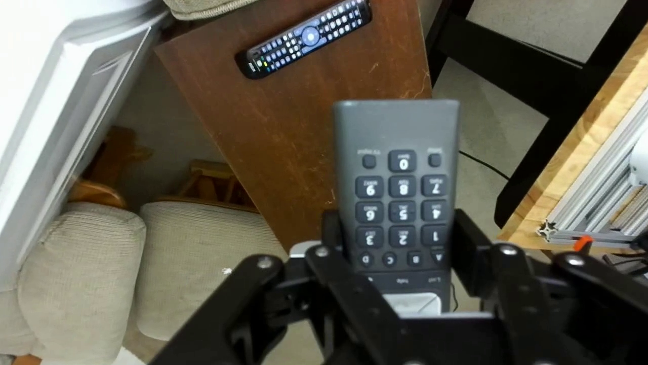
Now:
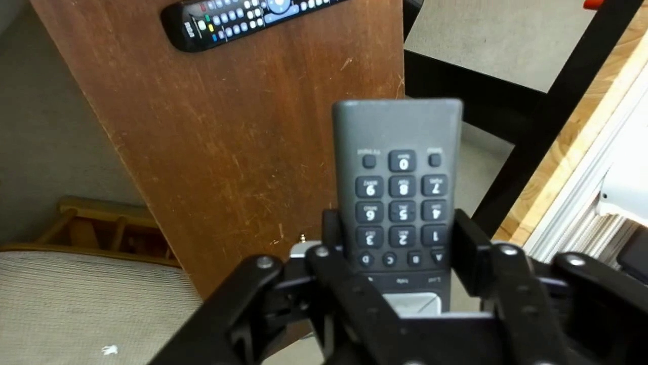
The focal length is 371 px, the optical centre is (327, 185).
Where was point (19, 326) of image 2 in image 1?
[172, 250]
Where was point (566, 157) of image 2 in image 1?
[589, 133]
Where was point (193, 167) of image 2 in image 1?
[264, 151]
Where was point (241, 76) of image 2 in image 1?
[291, 88]
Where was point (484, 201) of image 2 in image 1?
[518, 170]
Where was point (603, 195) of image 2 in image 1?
[633, 168]
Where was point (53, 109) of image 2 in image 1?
[181, 97]
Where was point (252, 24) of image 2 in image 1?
[293, 56]
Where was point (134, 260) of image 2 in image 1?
[239, 209]
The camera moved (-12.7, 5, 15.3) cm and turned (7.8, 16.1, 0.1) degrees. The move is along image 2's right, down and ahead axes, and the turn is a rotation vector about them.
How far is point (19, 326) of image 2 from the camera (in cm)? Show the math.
Same point in image 1: (172, 250)
Lens distortion: small
With the camera's turn undone = (172, 250) rotated by (-7.8, -16.1, -0.1) degrees = (19, 322)
Shift in y = 322 - 326 = -4 px, too small to triangulate
Depth by eye ≈ 64.2 cm
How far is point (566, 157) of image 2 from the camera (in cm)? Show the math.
Same point in image 1: (589, 133)
Lens distortion: small
With the camera's turn undone = (589, 133) rotated by (-7.8, -16.1, -0.1) degrees = (454, 187)
Shift in x = 454 - 566 = -112 px
Pixels from centre = 454 - 327 = 127 px
Depth = (focal length * move right - pixels from centre * move ahead) / shift = (371 * (-12.7) - 127 * 15.3) / (-112) = (-4711.7 - 1943.1) / (-112) = -6654.8 / (-112) = 59.4 cm
